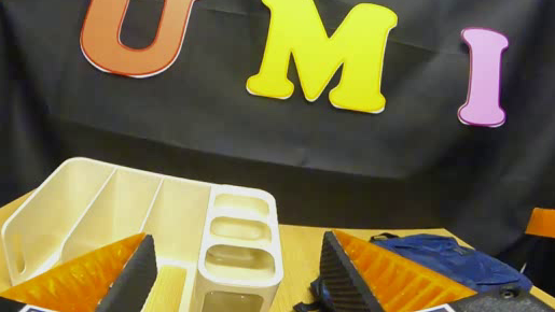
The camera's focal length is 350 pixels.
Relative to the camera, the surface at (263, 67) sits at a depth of 30.9 inches.
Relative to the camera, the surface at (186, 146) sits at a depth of 31.0 inches.
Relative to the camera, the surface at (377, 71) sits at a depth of 31.6 inches.
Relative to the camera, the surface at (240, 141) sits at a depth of 31.7 inches.
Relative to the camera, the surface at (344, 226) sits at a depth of 35.2 inches.
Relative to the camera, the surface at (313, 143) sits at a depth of 32.6 inches.
